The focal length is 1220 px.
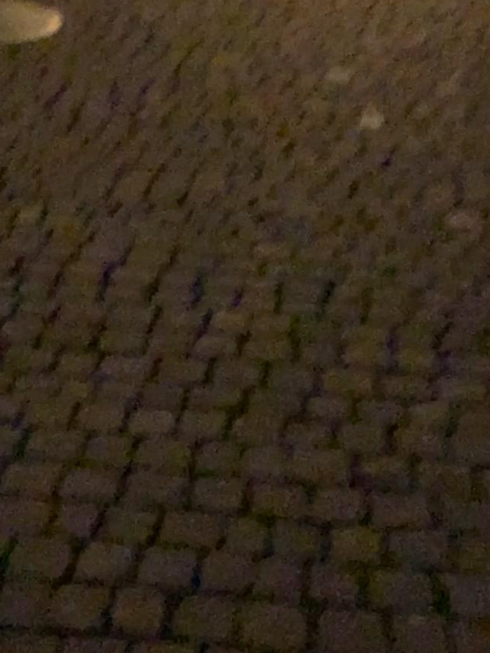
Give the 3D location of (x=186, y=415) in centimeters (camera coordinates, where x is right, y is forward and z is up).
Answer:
(-11, 238, -17)

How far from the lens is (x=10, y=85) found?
4.31 metres

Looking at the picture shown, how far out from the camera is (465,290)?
2968 mm

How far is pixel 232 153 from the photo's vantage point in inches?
148

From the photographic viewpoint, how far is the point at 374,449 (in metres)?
2.29

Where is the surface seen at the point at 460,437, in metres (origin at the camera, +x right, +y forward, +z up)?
(0.41, 2.34, -0.21)

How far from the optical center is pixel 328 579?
1.95 meters

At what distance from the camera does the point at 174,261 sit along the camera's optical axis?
3016 mm

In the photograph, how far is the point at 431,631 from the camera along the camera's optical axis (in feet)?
6.15

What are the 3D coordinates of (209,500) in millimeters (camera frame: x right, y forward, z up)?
(-63, 2126, -305)

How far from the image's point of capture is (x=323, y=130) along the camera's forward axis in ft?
12.9

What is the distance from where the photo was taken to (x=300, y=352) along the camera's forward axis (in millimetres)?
2629
